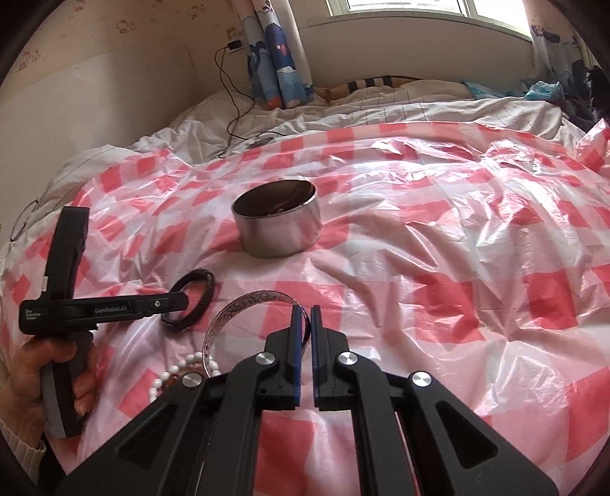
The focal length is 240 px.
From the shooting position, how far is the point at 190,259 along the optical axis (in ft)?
0.88

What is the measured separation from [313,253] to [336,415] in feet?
0.49

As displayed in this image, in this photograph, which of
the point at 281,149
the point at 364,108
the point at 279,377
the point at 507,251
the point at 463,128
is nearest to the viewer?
the point at 279,377

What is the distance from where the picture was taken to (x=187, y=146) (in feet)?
2.11

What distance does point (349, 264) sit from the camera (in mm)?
198

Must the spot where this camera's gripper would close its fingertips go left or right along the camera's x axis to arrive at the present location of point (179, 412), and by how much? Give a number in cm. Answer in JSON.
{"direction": "left", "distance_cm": 3.8}

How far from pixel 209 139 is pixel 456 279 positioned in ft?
2.71

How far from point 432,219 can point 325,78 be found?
941 millimetres

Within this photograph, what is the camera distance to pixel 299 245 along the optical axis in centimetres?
24.0

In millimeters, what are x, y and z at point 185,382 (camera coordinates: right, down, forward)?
(-41, 43, 64)

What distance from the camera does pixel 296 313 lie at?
113 mm

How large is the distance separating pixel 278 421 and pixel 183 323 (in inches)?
5.20

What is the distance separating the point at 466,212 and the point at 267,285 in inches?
8.15

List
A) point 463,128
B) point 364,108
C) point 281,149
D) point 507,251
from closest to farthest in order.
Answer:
point 507,251 < point 463,128 < point 281,149 < point 364,108

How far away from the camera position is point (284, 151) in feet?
1.60

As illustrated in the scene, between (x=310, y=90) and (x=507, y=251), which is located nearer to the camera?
(x=507, y=251)

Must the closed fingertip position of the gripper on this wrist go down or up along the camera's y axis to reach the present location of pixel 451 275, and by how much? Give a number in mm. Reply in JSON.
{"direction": "up", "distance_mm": 22}

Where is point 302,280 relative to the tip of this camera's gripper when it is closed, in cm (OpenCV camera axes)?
(-0.4, -1.6, 6.7)

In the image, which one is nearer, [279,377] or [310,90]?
[279,377]

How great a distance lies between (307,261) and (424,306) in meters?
0.11

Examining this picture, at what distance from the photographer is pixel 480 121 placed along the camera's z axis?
404mm

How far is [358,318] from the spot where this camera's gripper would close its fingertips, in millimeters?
49

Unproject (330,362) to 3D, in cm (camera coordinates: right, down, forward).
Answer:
(0.9, 3.9, 8.0)

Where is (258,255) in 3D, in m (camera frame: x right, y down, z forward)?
(-0.051, 0.000, 0.248)

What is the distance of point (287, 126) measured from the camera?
26.06 inches

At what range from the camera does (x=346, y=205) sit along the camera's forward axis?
277mm
